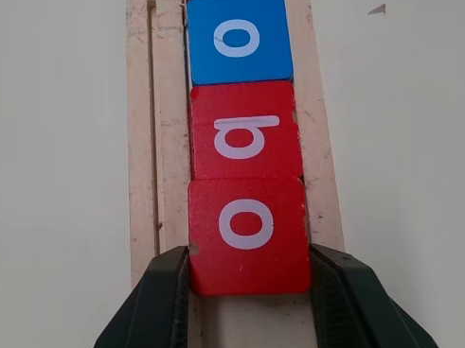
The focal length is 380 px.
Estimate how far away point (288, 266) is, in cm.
8.8
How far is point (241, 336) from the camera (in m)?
0.098
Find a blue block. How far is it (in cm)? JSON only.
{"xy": [238, 34], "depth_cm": 10.8}
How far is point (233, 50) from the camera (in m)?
0.107
